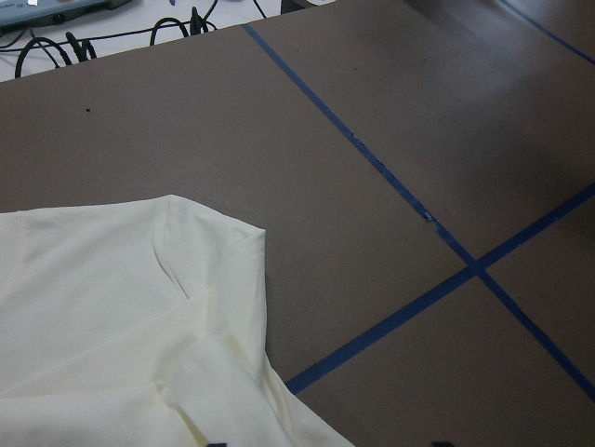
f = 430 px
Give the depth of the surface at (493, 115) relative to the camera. 19.2 inches
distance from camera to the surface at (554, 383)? 12.2 inches
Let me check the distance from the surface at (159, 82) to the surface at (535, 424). 17.7 inches
